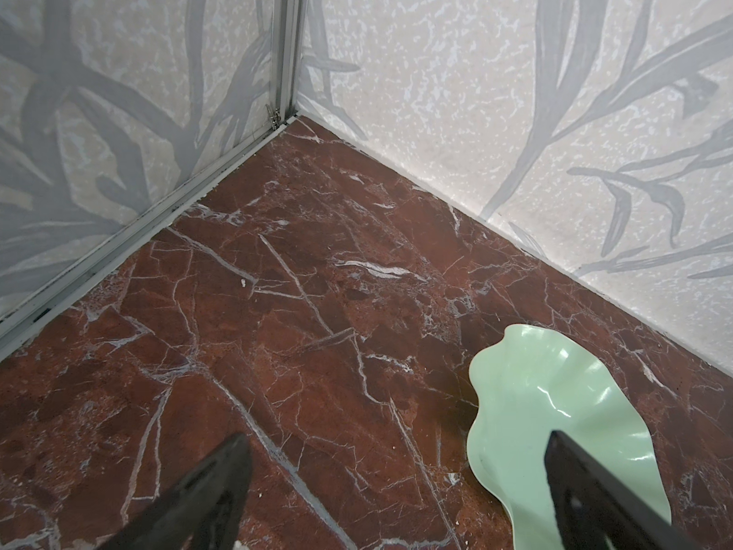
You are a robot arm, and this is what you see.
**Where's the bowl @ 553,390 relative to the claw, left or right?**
right

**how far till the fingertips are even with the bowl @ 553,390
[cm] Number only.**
21.1

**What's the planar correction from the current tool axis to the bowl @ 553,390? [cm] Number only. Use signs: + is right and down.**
(19.3, 19.8)

